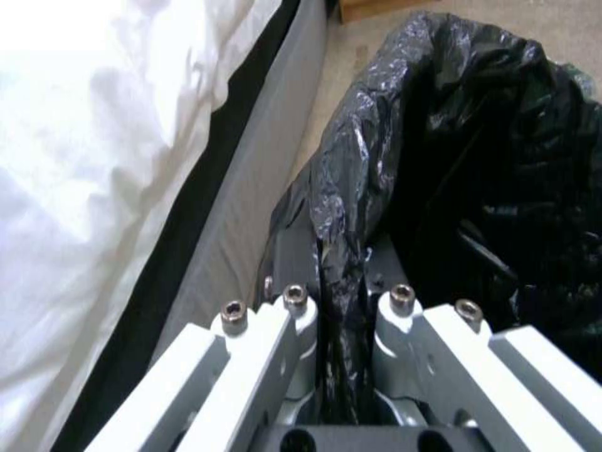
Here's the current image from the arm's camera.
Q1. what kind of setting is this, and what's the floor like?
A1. It looks like an indoor room with a plain tan or beige floor, next to what seems to be a bed.

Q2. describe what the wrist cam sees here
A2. A two-fingered gripper is closed around the edge of a shiny black plastic bag that hangs open on the right, with white fabric and a grey padded side on the left.

Q3. which is deeper the wrinkly black liner located at <477, 164> or point <535, 290>
A3. I'd go with point <535, 290>.

